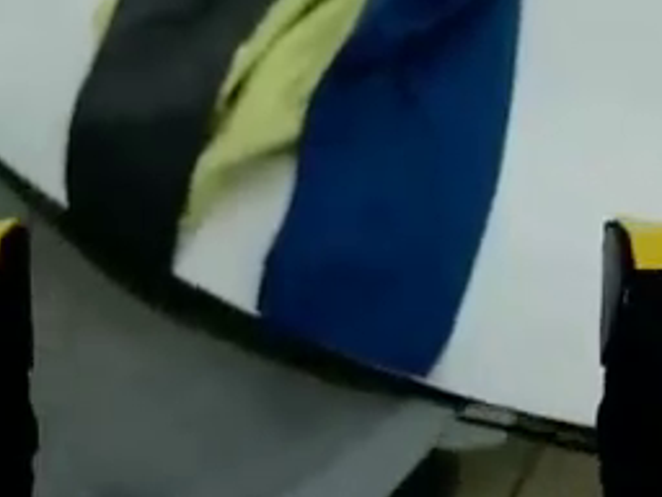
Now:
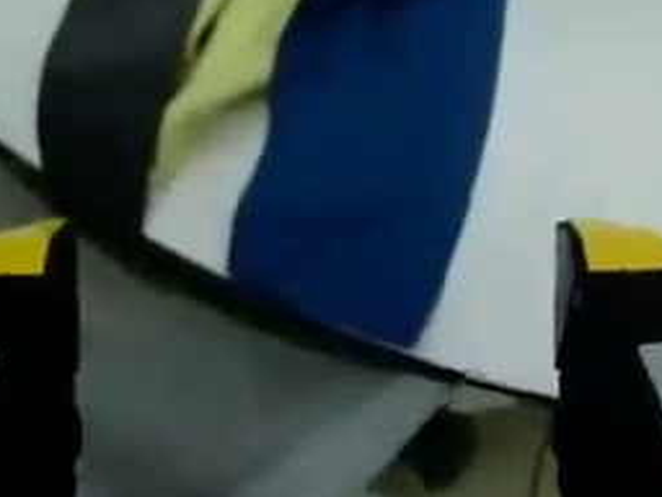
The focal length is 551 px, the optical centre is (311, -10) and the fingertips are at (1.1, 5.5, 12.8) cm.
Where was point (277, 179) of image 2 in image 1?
[306, 230]
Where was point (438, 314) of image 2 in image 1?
[451, 347]
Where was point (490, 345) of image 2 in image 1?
[499, 370]
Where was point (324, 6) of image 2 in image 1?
[351, 72]
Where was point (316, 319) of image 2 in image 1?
[337, 352]
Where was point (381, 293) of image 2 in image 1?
[398, 329]
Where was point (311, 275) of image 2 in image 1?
[336, 315]
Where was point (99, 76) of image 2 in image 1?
[130, 125]
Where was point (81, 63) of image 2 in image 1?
[112, 113]
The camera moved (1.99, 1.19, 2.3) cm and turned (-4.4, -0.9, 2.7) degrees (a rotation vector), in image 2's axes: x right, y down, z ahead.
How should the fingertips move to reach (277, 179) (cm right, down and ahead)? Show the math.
Same point in image 1: (306, 230)
Lens distortion: noticeable, but triangulation still works here
With the camera's turn undone = (306, 230) rotated by (4.4, 0.9, -2.7) degrees = (325, 181)
Disparity in x = 325 - 277 = 48 px
Pixels from centre = 325 - 311 = 14 px
Depth = (focal length * move right - pixels from centre * move ahead) / disparity = (551 * 1.99 - 14 * 2.3) / 48 = (1096.49 - 32.2) / 48 = 1064.29 / 48 = 22.2 cm
Right of the camera ~ -1.4 cm
Down from the camera ~ 8.0 cm
Offset = (right, down, depth) - fingertips = (-1.4, 8.0, 22.2) - (1.1, 5.5, 12.8) = (-2.5, 2.5, 9.4) cm
Would closing now pinch that exact spot? no
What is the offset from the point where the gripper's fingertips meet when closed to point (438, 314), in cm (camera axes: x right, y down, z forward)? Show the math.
Same point in image 1: (451, 347)
Lens distortion: too large to triangulate
Depth by eye ~ 16.9 cm
Right of the camera ~ 4.5 cm
Down from the camera ~ 11.6 cm
Offset = (right, down, depth) - fingertips = (4.5, 11.6, 16.9) - (1.1, 5.5, 12.8) = (3.4, 6.1, 4.1) cm
Would closing now pinch that exact spot? no
